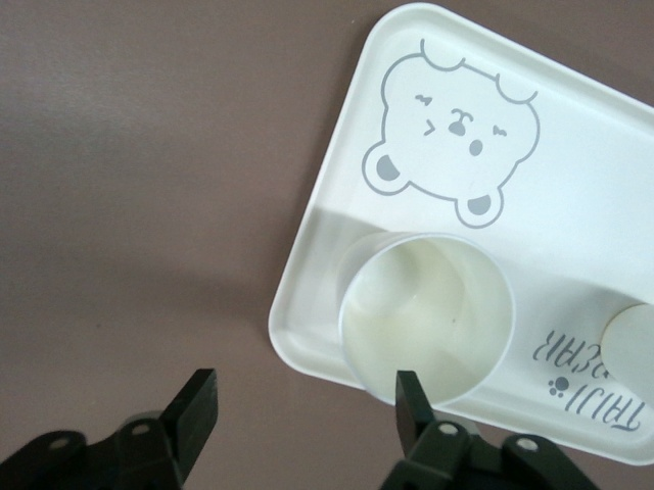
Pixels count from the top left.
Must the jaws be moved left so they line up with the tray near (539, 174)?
no

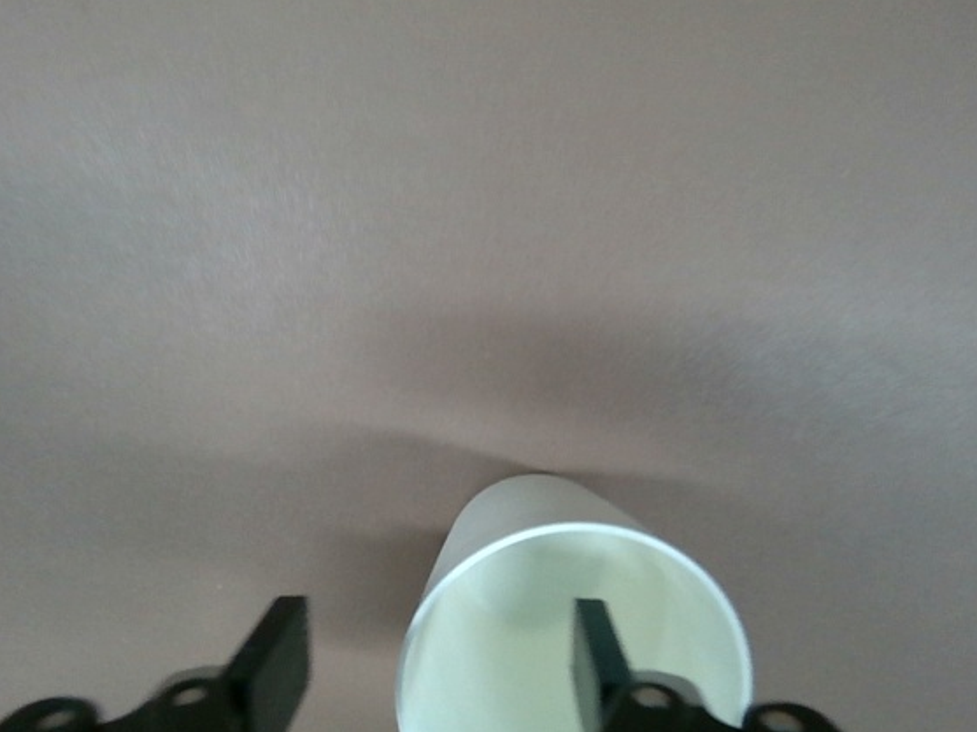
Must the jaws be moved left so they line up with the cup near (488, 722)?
no

